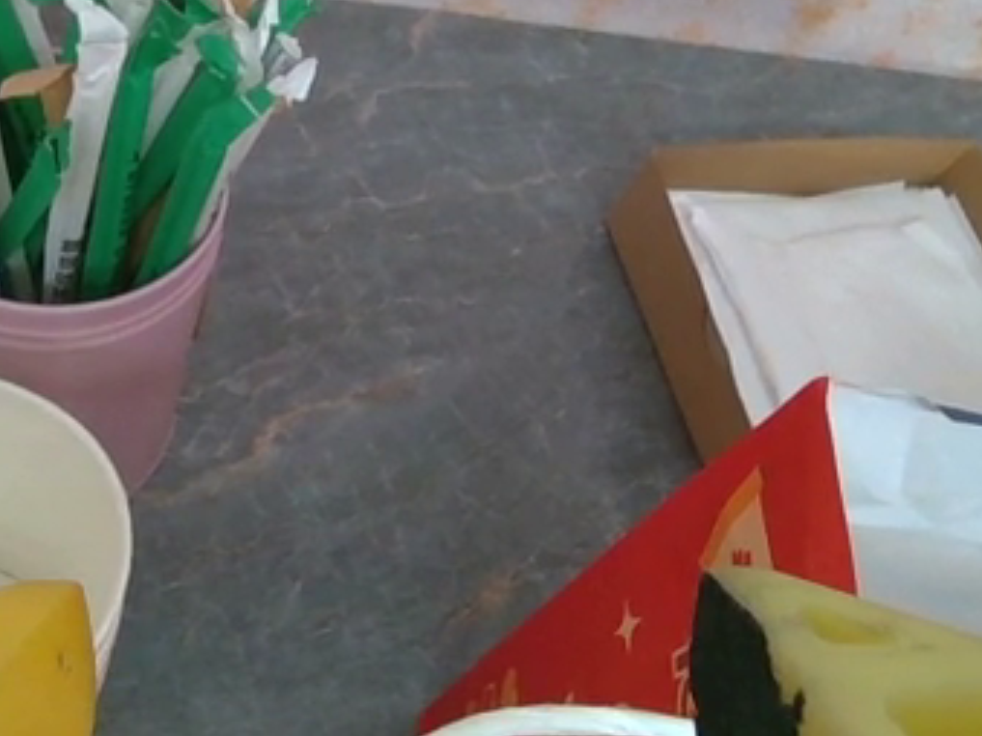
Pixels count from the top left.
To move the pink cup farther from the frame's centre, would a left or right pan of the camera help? Right
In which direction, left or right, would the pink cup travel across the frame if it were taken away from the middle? Left
